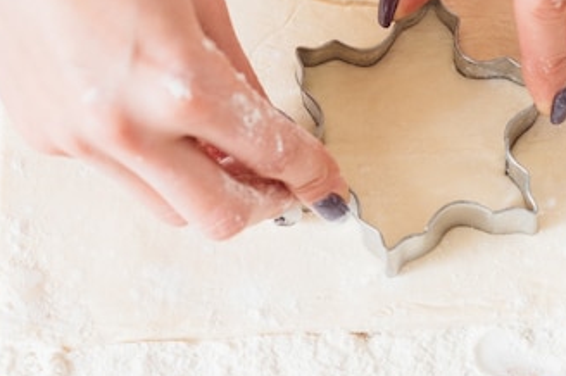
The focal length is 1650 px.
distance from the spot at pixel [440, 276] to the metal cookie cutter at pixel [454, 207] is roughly 0.03 metres
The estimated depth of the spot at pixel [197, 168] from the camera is 0.50 metres.
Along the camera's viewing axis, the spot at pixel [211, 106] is 0.49 metres out.
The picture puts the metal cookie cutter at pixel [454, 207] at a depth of 0.57 metres.
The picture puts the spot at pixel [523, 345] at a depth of 0.58 metres.
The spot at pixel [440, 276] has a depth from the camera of 0.58 metres.
